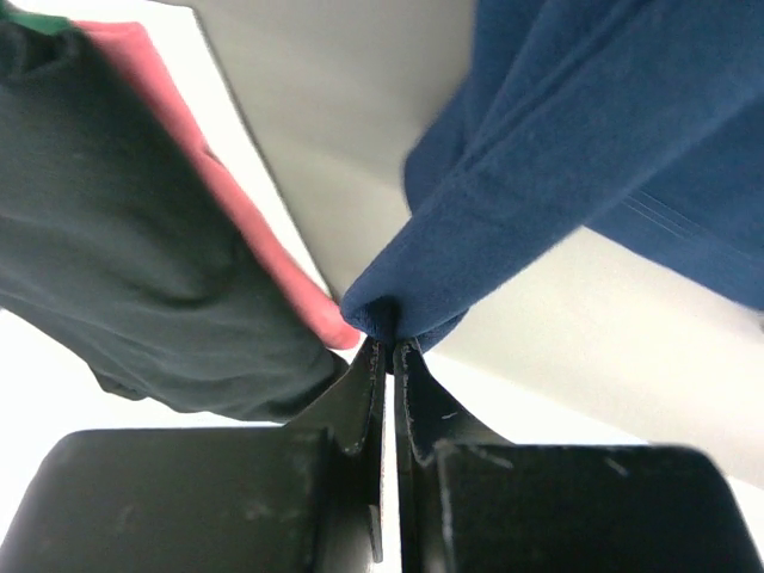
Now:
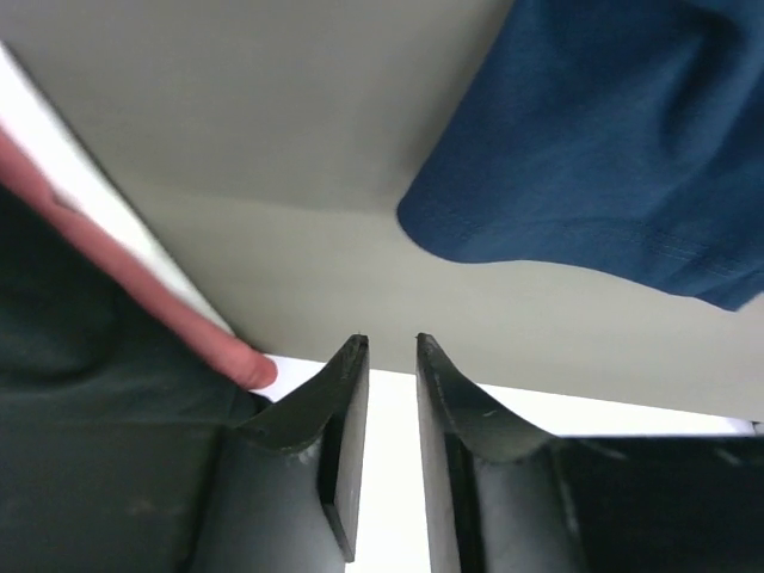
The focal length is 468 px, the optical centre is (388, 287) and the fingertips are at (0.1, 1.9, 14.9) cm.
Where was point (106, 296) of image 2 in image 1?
[227, 242]
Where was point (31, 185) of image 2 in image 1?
[187, 134]
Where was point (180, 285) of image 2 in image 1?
[291, 241]
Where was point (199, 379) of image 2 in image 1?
[290, 330]
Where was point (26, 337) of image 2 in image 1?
[160, 265]
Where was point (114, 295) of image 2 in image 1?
[233, 242]
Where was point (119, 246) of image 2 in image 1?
[247, 198]
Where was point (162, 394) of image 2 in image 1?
[256, 336]
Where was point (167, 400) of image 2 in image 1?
[259, 343]
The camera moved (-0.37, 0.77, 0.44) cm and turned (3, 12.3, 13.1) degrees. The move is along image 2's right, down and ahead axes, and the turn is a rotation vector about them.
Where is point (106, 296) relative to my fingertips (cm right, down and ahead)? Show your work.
Same point in image 1: (227, 242)
Lens distortion: small
Corrected for the turn = (227, 242) rotated by (-3, -12.3, -13.1) degrees = (101, 317)
Disparity in y = 317 - 296 = 21 px
Pixels from centre = 317 - 287 = 30 px
Depth = (focal length * move down - pixels from centre * move ahead) / disparity = (468 * 0.77 - 30 * 0.44) / 21 = (360.36 - 13.2) / 21 = 347.16 / 21 = 16.5 cm
Right of the camera = (x - centre x) * depth / focal length = (106 - 388) * 16.5 / 468 = -9.9 cm
Down from the camera = (y - centre y) * depth / focal length = (296 - 287) * 16.5 / 468 = 0.3 cm
Offset = (right, down, depth) - fingertips = (-9.9, 0.3, 16.5) - (0.1, 1.9, 14.9) = (-10.0, -1.6, 1.6) cm
Between the fingers? no
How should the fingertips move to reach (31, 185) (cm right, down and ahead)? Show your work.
Same point in image 1: (187, 134)
Lens distortion: small
Corrected for the turn = (187, 134) rotated by (-3, -12.3, -13.1) degrees = (26, 209)
Disparity in y = 209 - 185 = 24 px
Pixels from centre = 209 - 287 = -78 px
Depth = (focal length * move down - pixels from centre * move ahead) / disparity = (468 * 0.77 - (-78) * 0.44) / 24 = (360.36 - (-34.32)) / 24 = 394.68 / 24 = 16.4 cm
Right of the camera: about -12.7 cm
Down from the camera: about -3.6 cm
Offset = (right, down, depth) - fingertips = (-12.7, -3.6, 16.4) - (0.1, 1.9, 14.9) = (-12.8, -5.5, 1.5) cm
Between the fingers? no
